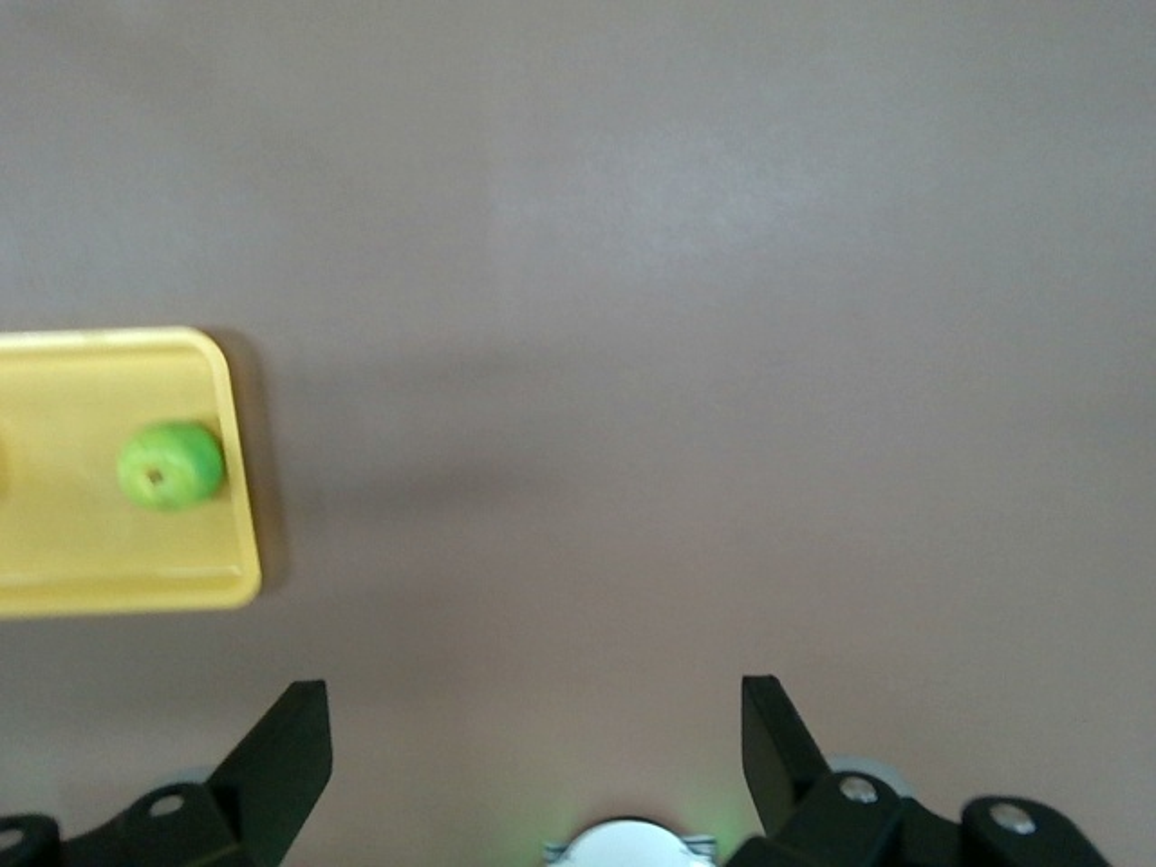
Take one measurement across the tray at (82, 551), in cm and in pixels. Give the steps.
Real size ≈ 26.7 cm
Edge pixels: (120, 329), (130, 611)
Size in pixels = √((130 - 120)² + (611 - 329)²) = 282 px
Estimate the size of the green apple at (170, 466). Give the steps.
Real size ≈ 7.5 cm
Edge pixels: (170, 423), (170, 510)
Size in pixels = 510 - 423 = 87 px
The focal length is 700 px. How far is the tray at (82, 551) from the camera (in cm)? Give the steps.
Depth = focal length · real size / size in pixels = 700 · 26.7 / 282 = 66.3 cm
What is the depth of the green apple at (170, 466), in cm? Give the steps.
Depth = focal length · real size / size in pixels = 700 · 7.5 / 87 = 60.3 cm
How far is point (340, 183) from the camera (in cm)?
60.2
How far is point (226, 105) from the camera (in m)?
0.586
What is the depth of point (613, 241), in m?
0.614
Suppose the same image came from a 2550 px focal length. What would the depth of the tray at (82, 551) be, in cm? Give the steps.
Depth = focal length · real size / size in pixels = 2550 · 26.7 / 282 = 241.4 cm
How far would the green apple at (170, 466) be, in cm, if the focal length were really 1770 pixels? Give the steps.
Depth = focal length · real size / size in pixels = 1770 · 7.5 / 87 = 152.6 cm
